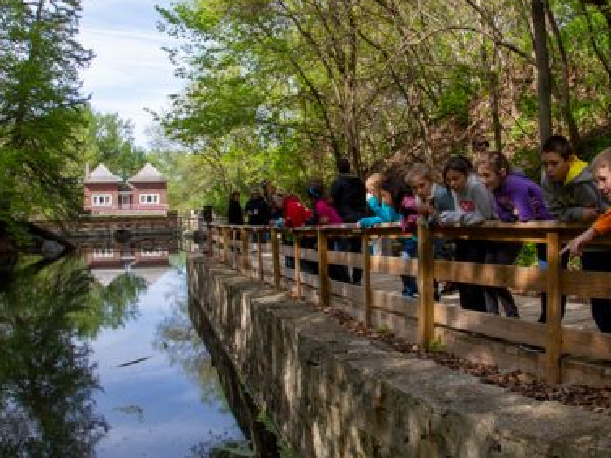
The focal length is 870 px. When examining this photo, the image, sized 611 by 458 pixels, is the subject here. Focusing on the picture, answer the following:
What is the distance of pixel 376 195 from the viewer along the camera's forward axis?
9.60 metres

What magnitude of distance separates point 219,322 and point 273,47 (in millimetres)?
8625

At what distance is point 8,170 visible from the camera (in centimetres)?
3018

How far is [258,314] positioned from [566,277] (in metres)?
6.16

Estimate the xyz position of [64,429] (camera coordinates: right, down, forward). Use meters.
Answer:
(-2.65, 2.22, 10.39)

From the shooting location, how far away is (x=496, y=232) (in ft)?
17.5

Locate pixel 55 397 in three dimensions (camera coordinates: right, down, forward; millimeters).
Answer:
(-3179, 2160, 12046)

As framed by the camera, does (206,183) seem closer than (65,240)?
No

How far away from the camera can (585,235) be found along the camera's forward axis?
408 cm

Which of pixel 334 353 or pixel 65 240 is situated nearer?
pixel 334 353

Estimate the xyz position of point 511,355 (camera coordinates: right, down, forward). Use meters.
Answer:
(1.19, 0.73, 4.96)

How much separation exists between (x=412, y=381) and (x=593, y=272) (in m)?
1.37

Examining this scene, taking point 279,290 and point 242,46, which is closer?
point 279,290

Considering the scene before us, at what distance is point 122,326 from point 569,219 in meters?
14.7

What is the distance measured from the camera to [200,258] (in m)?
23.0

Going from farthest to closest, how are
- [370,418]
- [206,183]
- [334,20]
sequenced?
1. [206,183]
2. [334,20]
3. [370,418]

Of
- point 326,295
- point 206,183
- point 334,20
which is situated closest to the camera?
point 326,295

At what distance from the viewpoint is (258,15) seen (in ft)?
68.9

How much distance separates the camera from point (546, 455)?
11.8ft

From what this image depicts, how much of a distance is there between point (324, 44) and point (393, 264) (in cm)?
1481

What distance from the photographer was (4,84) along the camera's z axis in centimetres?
3431

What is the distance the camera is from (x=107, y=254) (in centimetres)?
4770

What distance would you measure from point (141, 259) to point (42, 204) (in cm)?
887
